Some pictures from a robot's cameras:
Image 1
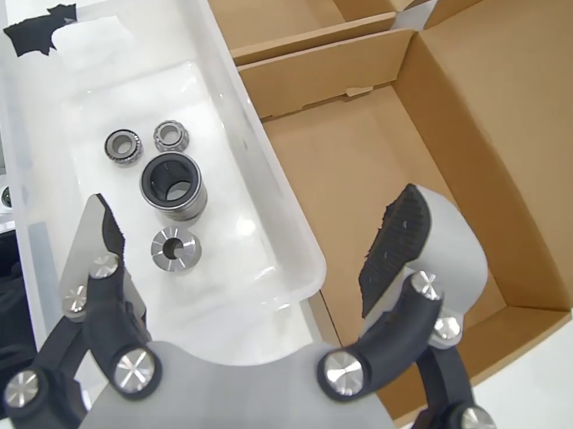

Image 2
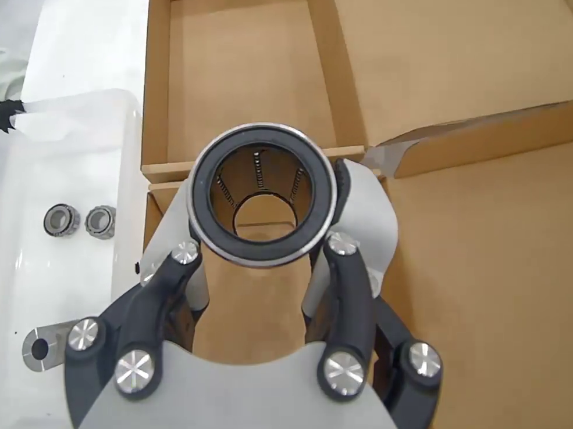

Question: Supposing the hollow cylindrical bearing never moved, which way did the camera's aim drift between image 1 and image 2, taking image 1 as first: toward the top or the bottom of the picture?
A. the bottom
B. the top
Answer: B

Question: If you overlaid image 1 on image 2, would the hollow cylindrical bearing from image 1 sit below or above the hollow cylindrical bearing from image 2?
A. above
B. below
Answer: A

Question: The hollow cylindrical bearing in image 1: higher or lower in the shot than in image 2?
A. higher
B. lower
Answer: A

